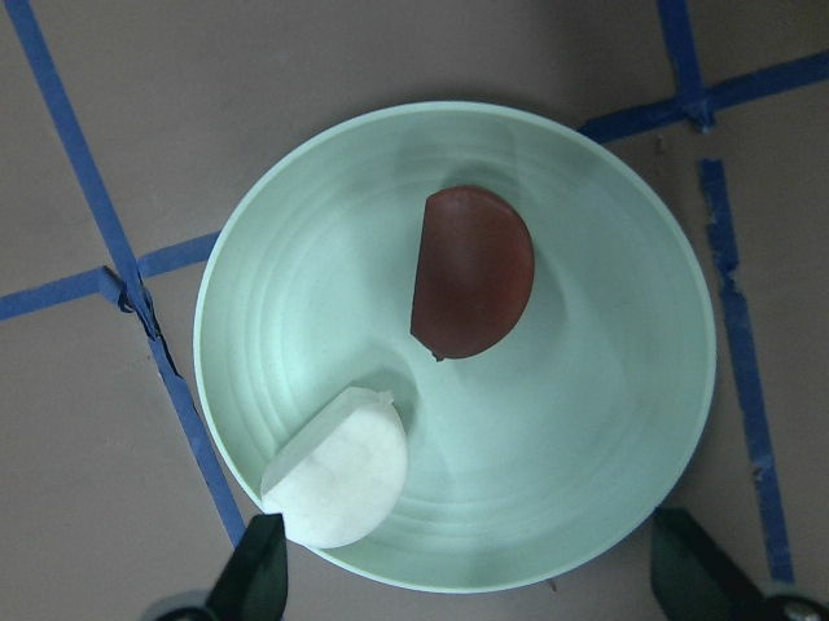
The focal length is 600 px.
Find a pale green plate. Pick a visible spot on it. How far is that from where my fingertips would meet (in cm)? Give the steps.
Where the fingertips would meet: at (464, 528), depth ≈ 16.0 cm
Pale green plate: at (551, 439), depth ≈ 25.8 cm
Ahead = object depth - fingertip depth = 25.8 - 16.0 = 9.8 cm
Right of the fingertips ≈ 4.5 cm
Down from the fingertips ≈ -0.3 cm
Distance = √(ahead² + right² + down²) = √(9.8² + 4.5² + (-0.3)²) = 10.8 cm
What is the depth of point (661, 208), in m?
0.206
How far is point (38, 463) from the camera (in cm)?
28.7
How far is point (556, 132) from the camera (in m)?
0.203
